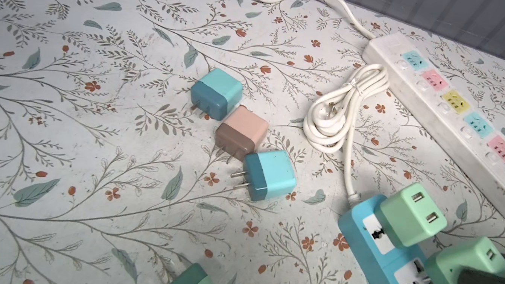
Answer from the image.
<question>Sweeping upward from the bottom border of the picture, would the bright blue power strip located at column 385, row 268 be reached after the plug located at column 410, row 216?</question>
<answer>no</answer>
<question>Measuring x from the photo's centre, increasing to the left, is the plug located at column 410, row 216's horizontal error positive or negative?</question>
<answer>negative</answer>
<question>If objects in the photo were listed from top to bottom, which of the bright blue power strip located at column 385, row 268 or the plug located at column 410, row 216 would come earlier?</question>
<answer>the plug</answer>
